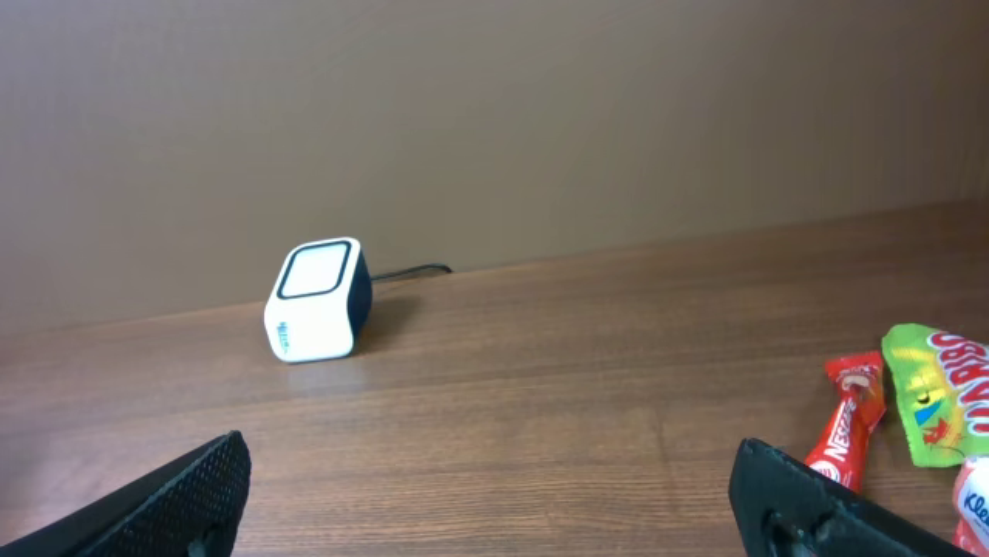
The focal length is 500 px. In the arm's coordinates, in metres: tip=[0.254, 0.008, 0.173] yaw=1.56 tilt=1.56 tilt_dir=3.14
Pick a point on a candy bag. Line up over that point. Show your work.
Candy bag: pixel (938, 362)
Spot straight below the gripper: below the picture
Gap right in the picture ≈ 0.265 m
Gap up in the picture ≈ 0.202 m
Picture right, in the arm's axes = (cos(yaw), sin(yaw)) = (cos(1.56), sin(1.56)) = (0.011, 1.000)
Picture up, in the arm's axes = (-sin(yaw), cos(yaw)) = (-1.000, 0.011)
Move = gap right × picture right + gap up × picture up = 0.265 × (0.011, 1.000) + 0.202 × (-1.000, 0.011) = (-0.199, 0.267) m
Goal = tip + move = (0.254, 0.008) + (-0.199, 0.267) = (0.055, 0.275) m
Distance to move = √((-0.199)² + 0.267²) = 0.333 m
Lined up before the move (within 0.02 m)? 0.333 ≥ 0.02, so no
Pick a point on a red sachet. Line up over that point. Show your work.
Red sachet: pixel (836, 457)
Spot straight below the gripper: below the picture
Gap right in the picture ≈ 0.166 m
Gap up in the picture ≈ 0.141 m
Picture right, in the arm's axes = (cos(yaw), sin(yaw)) = (cos(1.56), sin(1.56)) = (0.011, 1.000)
Picture up, in the arm's axes = (-sin(yaw), cos(yaw)) = (-1.000, 0.011)
Move = gap right × picture right + gap up × picture up = 0.166 × (0.011, 1.000) + 0.141 × (-1.000, 0.011) = (-0.139, 0.168) m
Goal = tip + move = (0.254, 0.008) + (-0.139, 0.168) = (0.115, 0.176) m
Distance to move = √((-0.139)² + 0.168²) = 0.218 m
Lined up before the move (within 0.02 m)? 0.218 ≥ 0.02, so no
